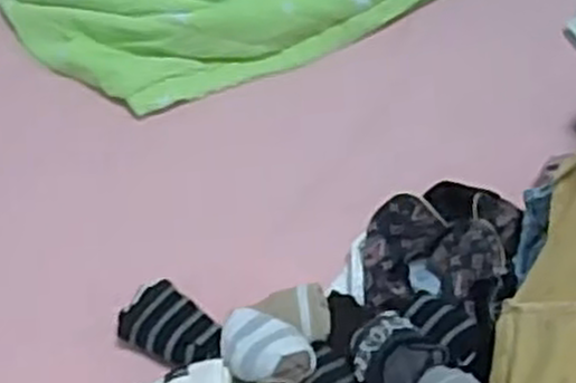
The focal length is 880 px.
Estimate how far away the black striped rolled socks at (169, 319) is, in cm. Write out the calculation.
Edges: (141, 291), (218, 357)
Actual size ≈ 9.3 cm
Size in pixels = √((218 - 141)² + (357 - 291)²) = 101 px
Distance = focal length × actual size / size in pixels = 880 × 9.3 / 101 = 81.0 cm
